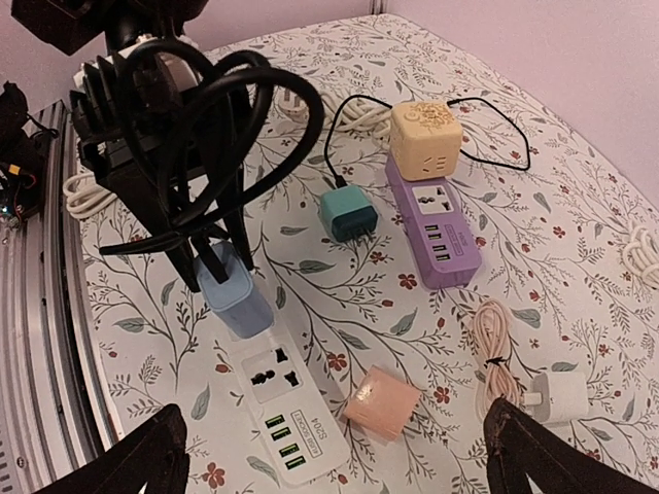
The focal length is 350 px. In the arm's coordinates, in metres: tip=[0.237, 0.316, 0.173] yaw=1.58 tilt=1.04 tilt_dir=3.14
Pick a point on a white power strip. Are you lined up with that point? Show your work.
White power strip: at (305, 443)
Spot straight below the gripper: (331, 444)
Offset right in the image ≈ -0.017 m
Offset up in the image ≈ 0.001 m
Image right, in the arm's axes = (cos(yaw), sin(yaw)) = (cos(1.58), sin(1.58)) = (-0.009, 1.000)
Image up, in the arm's axes = (-sin(yaw), cos(yaw)) = (-1.000, -0.009)
Move = offset right · image right + offset up · image up = -0.017 · (-0.009, 1.000) + 0.001 · (-1.000, -0.009) = (-0.001, -0.017) m
Target = tip + move = (0.237, 0.316) + (-0.001, -0.017) = (0.236, 0.299) m
Distance to move = √((-0.001)² + (-0.017)²) = 0.017 m
Lined up (within 0.02 m)? 0.017 < 0.02, so yes
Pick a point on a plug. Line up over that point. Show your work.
Plug: at (348, 216)
Spot straight below the gripper: (331, 444)
Offset right in the image ≈ 0.019 m
Offset up in the image ≈ 0.191 m
Image right, in the arm's axes = (cos(yaw), sin(yaw)) = (cos(1.58), sin(1.58)) = (-0.009, 1.000)
Image up, in the arm's axes = (-sin(yaw), cos(yaw)) = (-1.000, -0.009)
Move = offset right · image right + offset up · image up = 0.019 · (-0.009, 1.000) + 0.191 · (-1.000, -0.009) = (-0.191, 0.017) m
Target = tip + move = (0.237, 0.316) + (-0.191, 0.017) = (0.046, 0.333) m
Distance to move = √((-0.191)² + 0.017²) = 0.192 m
Lined up already (within 0.02 m)? 0.192 ≥ 0.02, so no
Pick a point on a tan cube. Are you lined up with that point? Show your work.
Tan cube: at (426, 133)
Spot straight below the gripper: (331, 444)
Offset right in the image ≈ 0.085 m
Offset up in the image ≈ 0.231 m
Image right, in the arm's axes = (cos(yaw), sin(yaw)) = (cos(1.58), sin(1.58)) = (-0.009, 1.000)
Image up, in the arm's axes = (-sin(yaw), cos(yaw)) = (-1.000, -0.009)
Move = offset right · image right + offset up · image up = 0.085 · (-0.009, 1.000) + 0.231 · (-1.000, -0.009) = (-0.232, 0.083) m
Target = tip + move = (0.237, 0.316) + (-0.232, 0.083) = (0.005, 0.399) m
Distance to move = √((-0.232)² + 0.083²) = 0.246 m
Lined up (within 0.02 m)? 0.246 ≥ 0.02, so no
